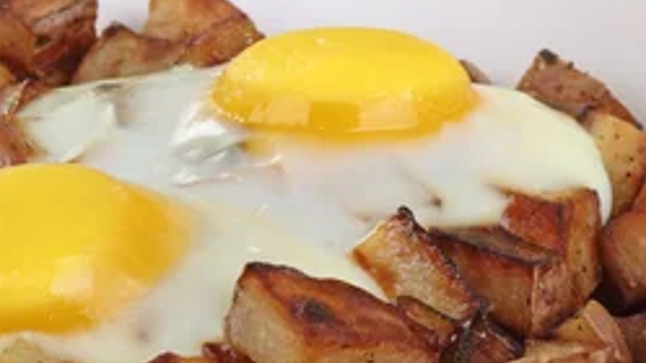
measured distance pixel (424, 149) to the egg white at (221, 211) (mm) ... 34
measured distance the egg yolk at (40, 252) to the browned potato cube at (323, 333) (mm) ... 43
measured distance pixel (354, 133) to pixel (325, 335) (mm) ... 63
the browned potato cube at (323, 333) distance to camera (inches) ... 18
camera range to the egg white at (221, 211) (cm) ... 50
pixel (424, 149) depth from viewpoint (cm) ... 52
